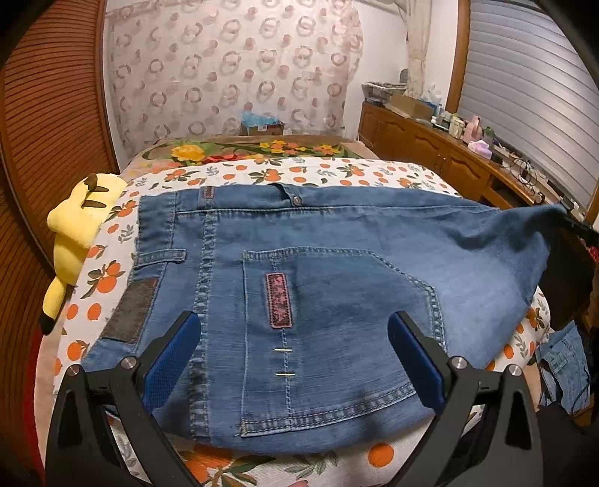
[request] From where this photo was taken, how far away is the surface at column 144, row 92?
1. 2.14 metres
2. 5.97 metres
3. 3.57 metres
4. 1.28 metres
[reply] 4. 1.28 metres
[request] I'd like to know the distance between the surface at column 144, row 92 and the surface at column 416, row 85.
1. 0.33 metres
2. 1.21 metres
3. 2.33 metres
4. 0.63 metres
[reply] 3. 2.33 metres
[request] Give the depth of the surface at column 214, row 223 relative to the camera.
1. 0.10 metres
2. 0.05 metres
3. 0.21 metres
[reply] 3. 0.21 metres
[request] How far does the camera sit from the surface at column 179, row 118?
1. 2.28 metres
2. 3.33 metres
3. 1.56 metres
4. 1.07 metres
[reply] 3. 1.56 metres
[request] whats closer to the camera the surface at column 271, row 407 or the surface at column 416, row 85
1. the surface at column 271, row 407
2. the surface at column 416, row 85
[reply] 1. the surface at column 271, row 407
